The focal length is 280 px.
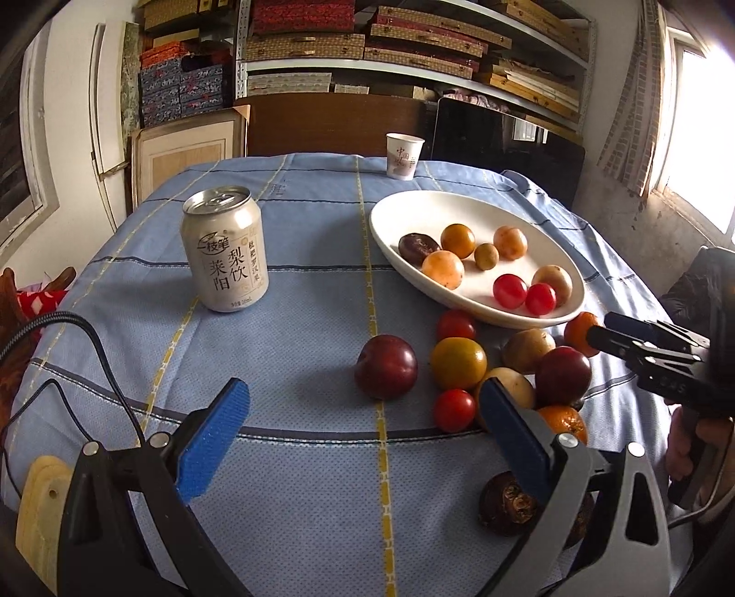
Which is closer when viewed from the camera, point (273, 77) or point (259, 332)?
point (259, 332)

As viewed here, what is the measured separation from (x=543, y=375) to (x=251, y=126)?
138.6 centimetres

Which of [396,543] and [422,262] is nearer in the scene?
[396,543]

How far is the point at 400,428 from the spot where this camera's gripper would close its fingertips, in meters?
0.057

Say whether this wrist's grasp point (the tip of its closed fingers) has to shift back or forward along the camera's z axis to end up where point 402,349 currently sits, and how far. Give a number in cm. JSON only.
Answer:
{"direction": "forward", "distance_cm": 3.5}

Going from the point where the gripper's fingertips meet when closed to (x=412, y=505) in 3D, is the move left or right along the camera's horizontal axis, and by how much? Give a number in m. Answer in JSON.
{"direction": "right", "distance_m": 0.027}

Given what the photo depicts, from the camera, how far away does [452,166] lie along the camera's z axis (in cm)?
59.1

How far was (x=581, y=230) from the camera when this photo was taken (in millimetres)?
447

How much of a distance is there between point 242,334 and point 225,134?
122.6 centimetres

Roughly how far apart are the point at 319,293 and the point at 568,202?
5.696 feet

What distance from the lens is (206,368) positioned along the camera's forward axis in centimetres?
17.5

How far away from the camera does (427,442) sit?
15.5 cm

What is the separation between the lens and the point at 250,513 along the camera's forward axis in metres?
0.110

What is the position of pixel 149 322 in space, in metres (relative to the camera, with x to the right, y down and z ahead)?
(-0.185, 0.017, 0.193)

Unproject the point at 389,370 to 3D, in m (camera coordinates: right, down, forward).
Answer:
(0.015, 0.039, 0.158)

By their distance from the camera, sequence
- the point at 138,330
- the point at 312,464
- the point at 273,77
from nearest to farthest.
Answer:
1. the point at 312,464
2. the point at 138,330
3. the point at 273,77

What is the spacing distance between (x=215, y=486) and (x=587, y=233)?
2.200ft

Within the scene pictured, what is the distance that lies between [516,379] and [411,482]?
0.092 metres

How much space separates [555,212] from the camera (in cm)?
50.1

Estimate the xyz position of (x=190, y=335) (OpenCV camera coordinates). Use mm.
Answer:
(-138, 26, 194)

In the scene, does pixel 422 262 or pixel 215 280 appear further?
pixel 422 262

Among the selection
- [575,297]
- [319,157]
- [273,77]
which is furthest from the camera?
[273,77]

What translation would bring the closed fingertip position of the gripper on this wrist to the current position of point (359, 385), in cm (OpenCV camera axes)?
(-0.3, 1.6, 3.7)

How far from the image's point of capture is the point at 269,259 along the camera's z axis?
0.901ft

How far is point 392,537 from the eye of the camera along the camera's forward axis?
10.9 centimetres

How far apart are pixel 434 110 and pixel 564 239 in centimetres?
103.9

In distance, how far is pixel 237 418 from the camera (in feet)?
0.308
